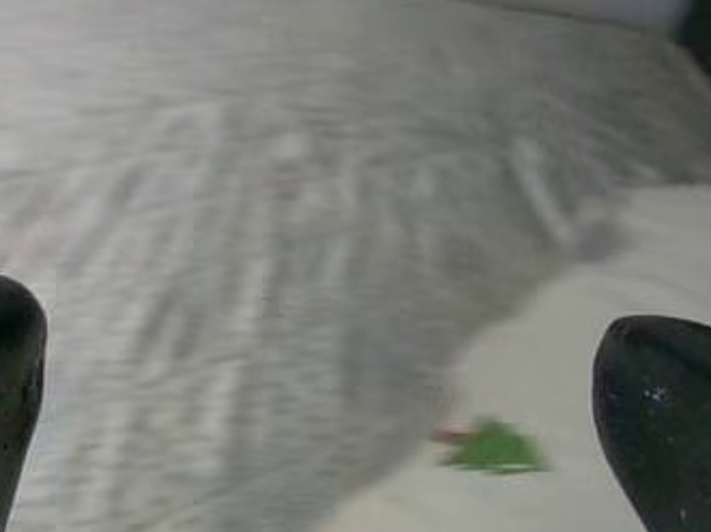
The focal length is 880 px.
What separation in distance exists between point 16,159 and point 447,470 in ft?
1.784

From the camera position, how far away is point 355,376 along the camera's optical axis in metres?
0.618

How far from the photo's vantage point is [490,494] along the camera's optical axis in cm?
37.2

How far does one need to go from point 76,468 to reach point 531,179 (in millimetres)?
593

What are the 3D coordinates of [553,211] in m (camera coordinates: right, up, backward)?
(0.190, 0.053, -0.884)

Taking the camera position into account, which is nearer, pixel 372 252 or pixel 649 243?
pixel 649 243

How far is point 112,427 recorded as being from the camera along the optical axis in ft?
1.730

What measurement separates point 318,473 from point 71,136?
0.456 m

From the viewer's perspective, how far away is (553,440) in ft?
1.286

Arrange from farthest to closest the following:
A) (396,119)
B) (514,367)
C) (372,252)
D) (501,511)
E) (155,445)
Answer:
(396,119), (372,252), (155,445), (514,367), (501,511)

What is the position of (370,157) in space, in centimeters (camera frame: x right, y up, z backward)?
(1.3, 11.0, -90.2)

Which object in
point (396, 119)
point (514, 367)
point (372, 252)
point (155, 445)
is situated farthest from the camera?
point (396, 119)

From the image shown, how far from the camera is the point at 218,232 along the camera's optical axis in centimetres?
73.3

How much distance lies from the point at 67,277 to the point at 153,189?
0.154 meters

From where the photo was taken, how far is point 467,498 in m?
0.374

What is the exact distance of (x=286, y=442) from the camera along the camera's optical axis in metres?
0.550

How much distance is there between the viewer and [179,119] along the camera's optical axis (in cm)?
89.5

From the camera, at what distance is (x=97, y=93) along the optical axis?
35.69 inches

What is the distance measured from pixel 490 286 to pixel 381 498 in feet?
1.265

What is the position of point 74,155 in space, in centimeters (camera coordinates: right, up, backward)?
(-26.1, 10.2, -79.4)

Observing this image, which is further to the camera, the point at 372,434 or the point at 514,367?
the point at 372,434

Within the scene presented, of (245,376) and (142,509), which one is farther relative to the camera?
(245,376)
